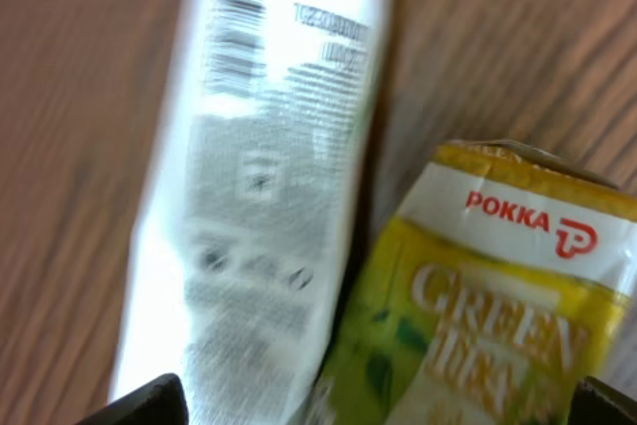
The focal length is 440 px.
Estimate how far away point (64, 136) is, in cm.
15.4
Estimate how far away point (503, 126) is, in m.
0.144
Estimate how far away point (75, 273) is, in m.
0.162
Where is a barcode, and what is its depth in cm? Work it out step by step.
Location: (235, 45)
Edges: (208, 45), (262, 47)
Apparent size = √((262 − 208)² + (47 − 45)²) = 54 px
Physical size ≈ 1.3 cm
Depth = focal length × physical size / apparent size = 440 × 1.3 / 54 = 10.6 cm
